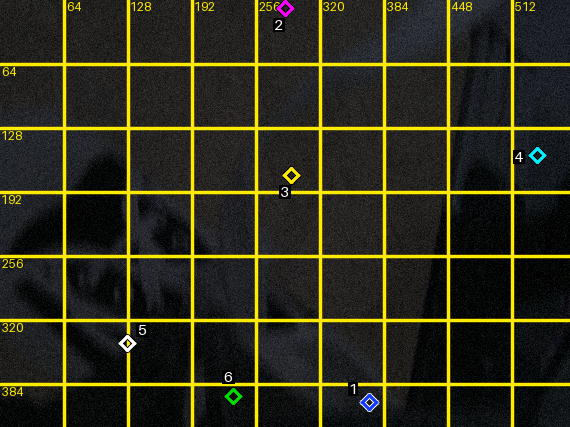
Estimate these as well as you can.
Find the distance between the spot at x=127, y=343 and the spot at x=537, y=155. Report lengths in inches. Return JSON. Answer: {"answer_in": 19.4}
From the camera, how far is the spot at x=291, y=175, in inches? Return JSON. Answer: {"answer_in": 13.0}
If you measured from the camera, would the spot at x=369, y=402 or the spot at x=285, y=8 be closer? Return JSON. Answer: {"answer": "spot at x=369, y=402"}
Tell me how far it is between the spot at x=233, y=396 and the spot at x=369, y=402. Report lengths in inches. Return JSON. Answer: {"answer_in": 6.2}
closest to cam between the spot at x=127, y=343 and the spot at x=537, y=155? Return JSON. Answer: {"answer": "spot at x=127, y=343"}
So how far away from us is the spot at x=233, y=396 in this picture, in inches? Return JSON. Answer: {"answer_in": 3.0}
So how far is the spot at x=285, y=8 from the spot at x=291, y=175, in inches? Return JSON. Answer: {"answer_in": 5.7}
